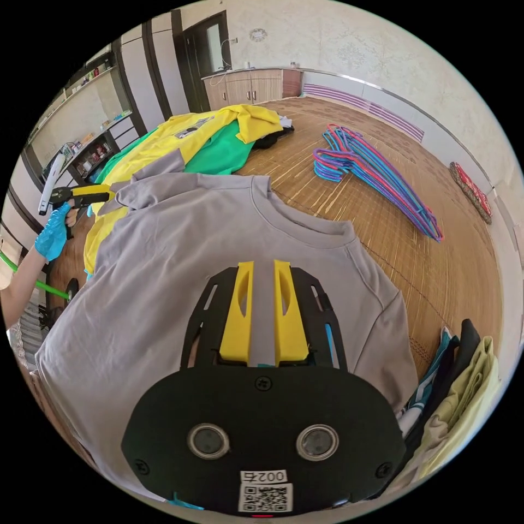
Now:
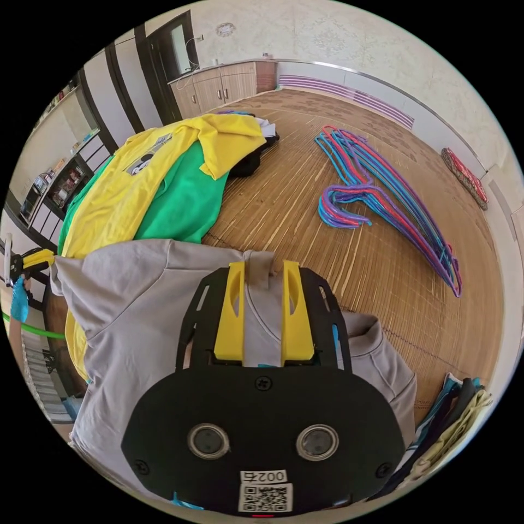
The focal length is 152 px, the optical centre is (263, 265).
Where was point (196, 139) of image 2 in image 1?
[235, 118]
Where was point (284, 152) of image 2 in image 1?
[296, 139]
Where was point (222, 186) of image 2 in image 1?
[249, 149]
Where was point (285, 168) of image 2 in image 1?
[295, 147]
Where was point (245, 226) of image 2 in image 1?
[262, 171]
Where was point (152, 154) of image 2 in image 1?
[196, 127]
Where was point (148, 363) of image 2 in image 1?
[170, 234]
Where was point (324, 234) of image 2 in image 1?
[316, 181]
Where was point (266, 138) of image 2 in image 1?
[283, 127]
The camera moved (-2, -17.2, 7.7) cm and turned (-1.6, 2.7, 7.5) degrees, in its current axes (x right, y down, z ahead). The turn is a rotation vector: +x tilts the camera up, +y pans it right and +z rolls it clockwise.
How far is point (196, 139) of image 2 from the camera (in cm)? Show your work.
Match in image 1: (235, 118)
Lens distortion: too large to triangulate
Estimated depth ≈ 21.8 cm
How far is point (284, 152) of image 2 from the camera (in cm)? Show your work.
Match in image 1: (296, 139)
Lens distortion: too large to triangulate
Estimated depth ≈ 34.5 cm
